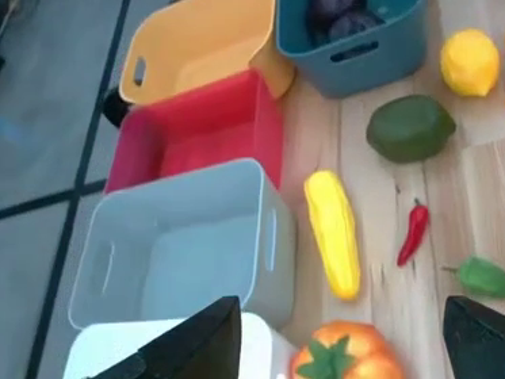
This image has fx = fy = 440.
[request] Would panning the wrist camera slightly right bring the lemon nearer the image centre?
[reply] Yes
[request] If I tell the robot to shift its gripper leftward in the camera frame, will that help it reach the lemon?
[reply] No
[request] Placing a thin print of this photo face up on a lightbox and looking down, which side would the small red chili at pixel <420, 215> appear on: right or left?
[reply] Right
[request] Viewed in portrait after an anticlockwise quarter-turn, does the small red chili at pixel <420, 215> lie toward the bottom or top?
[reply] Top
